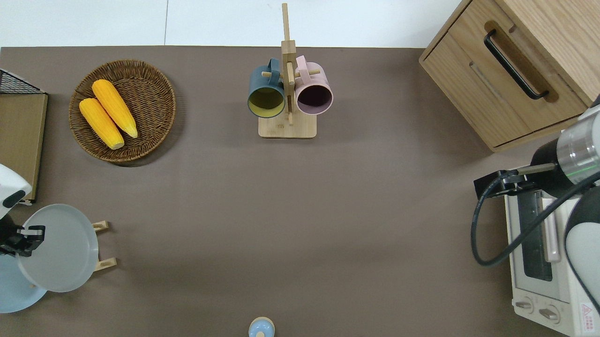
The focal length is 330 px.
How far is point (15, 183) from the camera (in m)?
0.485
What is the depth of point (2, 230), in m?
0.496
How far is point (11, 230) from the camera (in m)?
0.518
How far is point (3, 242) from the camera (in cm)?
50.7
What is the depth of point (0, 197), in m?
0.465
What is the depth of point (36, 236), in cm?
55.8
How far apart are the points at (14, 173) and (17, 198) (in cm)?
4.0
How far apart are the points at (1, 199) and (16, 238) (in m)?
0.105
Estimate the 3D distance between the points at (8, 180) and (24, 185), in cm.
2.1
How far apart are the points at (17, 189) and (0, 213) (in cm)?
3.9
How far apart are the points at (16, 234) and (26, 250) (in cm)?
9.2
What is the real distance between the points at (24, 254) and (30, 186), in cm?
19.9
